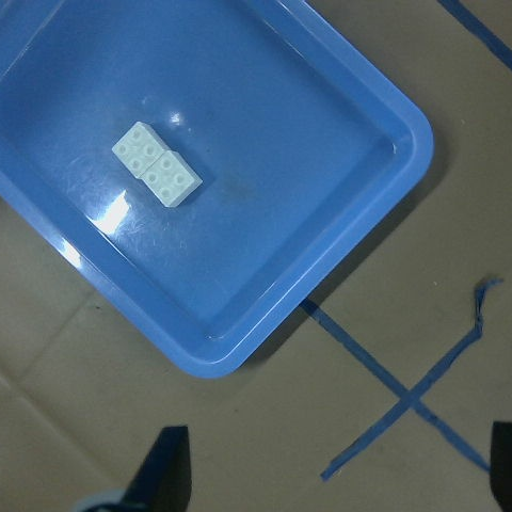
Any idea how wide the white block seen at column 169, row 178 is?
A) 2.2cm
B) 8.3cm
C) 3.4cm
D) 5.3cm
C)
